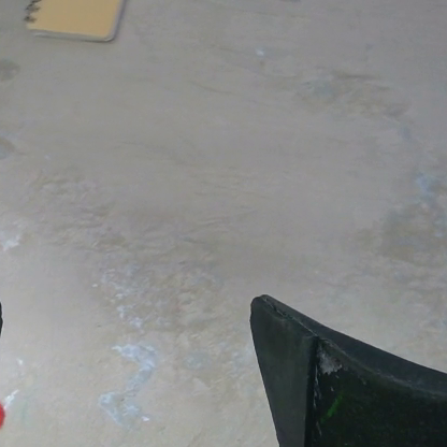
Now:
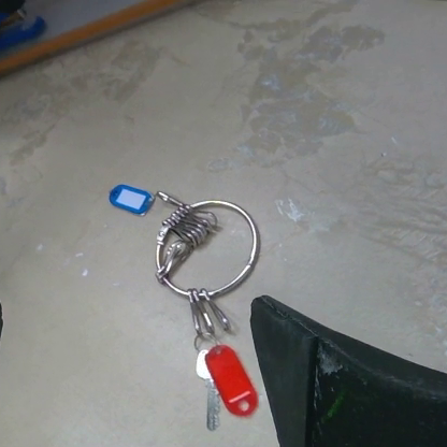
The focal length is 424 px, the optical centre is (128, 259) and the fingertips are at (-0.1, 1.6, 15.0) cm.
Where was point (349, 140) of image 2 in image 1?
[15, 162]
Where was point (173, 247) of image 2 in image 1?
out of view
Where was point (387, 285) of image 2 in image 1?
[71, 277]
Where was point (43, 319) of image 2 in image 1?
out of view
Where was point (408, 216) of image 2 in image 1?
[72, 218]
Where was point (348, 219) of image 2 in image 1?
[31, 231]
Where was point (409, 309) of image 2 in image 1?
[90, 292]
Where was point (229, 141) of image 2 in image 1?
out of view
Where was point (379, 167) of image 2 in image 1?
[42, 181]
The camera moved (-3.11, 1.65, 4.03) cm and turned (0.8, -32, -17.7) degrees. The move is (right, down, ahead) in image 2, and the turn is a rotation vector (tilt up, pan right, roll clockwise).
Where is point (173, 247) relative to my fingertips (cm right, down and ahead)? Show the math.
In image 1: out of view, so can't triangulate
Estimated depth ~ 34.0 cm
Right of the camera = (x - centre x) * depth / focal length = (173 - 128) * 34.0 / 424 = 3.6 cm
Down from the camera = (y - centre y) * depth / focal length = (247 - 259) * 34.0 / 424 = -1.0 cm
Offset = (right, down, depth) - fingertips = (3.6, -1.0, 34.0) - (-0.1, 1.6, 15.0) = (3.7, -2.6, 19.0) cm
Between the fingers? no
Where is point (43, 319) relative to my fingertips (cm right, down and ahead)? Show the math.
In image 1: out of view, so can't triangulate
Estimated depth ~ 39.0 cm
Right of the camera = (x - centre x) * depth / focal length = (43 - 128) * 39.0 / 424 = -7.8 cm
Down from the camera = (y - centre y) * depth / focal length = (319 - 259) * 39.0 / 424 = 5.5 cm
Offset = (right, down, depth) - fingertips = (-7.8, 5.5, 39.0) - (-0.1, 1.6, 15.0) = (-7.7, 3.9, 24.0) cm
Between the fingers? no
